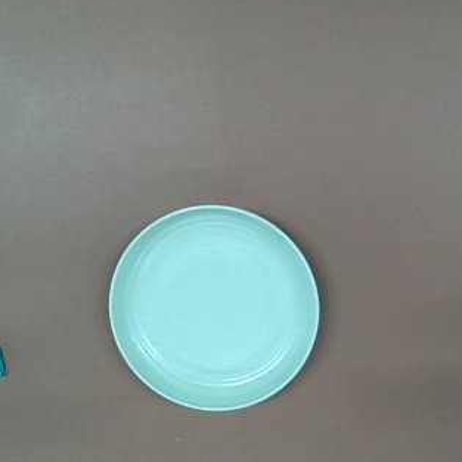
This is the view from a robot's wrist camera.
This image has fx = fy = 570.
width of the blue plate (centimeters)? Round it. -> 20 cm
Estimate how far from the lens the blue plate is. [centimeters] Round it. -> 56 cm
